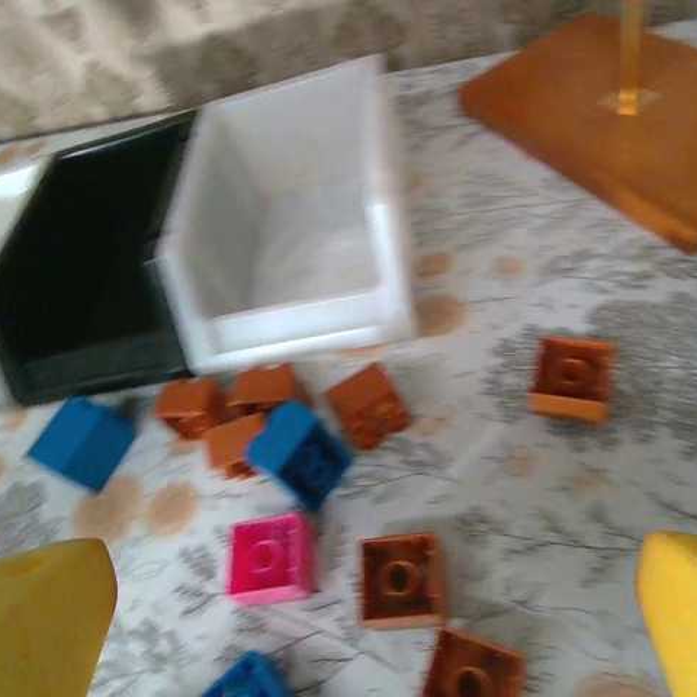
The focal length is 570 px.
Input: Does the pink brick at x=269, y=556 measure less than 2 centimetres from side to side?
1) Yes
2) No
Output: 2
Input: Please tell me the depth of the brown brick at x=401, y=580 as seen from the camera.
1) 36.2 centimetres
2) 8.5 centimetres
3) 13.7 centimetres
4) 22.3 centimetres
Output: 4
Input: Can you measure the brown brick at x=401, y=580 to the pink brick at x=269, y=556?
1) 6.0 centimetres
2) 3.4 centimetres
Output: 1
